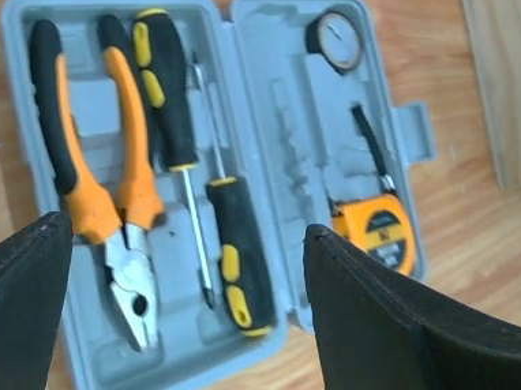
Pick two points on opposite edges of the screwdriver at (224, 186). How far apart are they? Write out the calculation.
Physical size ≈ 15.5 cm
Endpoints: (193, 55), (259, 336)
Size in pixels = √((259 - 193)² + (336 - 55)²) = 289 px
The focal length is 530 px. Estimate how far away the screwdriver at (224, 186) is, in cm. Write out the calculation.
Depth = focal length · physical size / size in pixels = 530 · 15.5 / 289 = 28.4 cm
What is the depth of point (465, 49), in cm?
46.5
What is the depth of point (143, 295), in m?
0.252
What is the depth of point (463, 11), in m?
0.471
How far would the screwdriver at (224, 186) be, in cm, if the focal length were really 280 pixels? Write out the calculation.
Depth = focal length · physical size / size in pixels = 280 · 15.5 / 289 = 15.0 cm
